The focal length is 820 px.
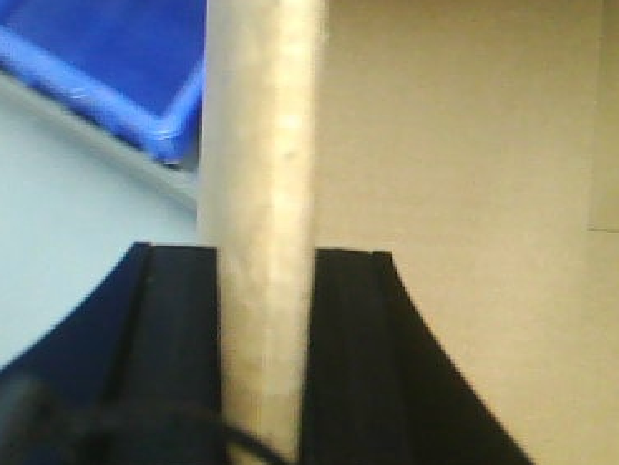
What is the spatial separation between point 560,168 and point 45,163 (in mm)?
1056

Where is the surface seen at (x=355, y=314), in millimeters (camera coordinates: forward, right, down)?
(101, 5, 10)

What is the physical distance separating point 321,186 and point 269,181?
0.22m

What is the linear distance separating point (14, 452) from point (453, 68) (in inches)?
10.96

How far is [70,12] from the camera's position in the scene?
1196 millimetres

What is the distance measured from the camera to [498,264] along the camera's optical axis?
12.89 inches

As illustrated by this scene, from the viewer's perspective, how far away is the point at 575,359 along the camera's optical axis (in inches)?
13.31

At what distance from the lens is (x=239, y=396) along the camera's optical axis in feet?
0.30

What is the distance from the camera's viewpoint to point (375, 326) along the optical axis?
0.10m

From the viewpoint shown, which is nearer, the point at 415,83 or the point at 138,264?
the point at 138,264

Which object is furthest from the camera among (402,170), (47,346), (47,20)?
(47,20)

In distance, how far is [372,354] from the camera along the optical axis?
95 mm

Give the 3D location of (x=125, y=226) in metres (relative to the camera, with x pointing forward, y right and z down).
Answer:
(1.212, -0.274, -0.008)

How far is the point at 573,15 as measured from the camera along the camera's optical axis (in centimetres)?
33.1

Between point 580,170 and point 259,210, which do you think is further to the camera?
point 580,170

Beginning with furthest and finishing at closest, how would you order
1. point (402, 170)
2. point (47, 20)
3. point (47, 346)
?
point (47, 20)
point (402, 170)
point (47, 346)

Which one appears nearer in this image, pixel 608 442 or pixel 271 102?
pixel 271 102

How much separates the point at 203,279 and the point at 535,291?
248 mm

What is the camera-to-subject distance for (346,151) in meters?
0.32

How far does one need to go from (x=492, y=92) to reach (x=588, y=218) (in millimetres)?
63

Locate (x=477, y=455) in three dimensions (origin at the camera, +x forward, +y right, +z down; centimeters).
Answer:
(8.1, 1.5, 2.0)

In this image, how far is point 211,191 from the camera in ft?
0.35
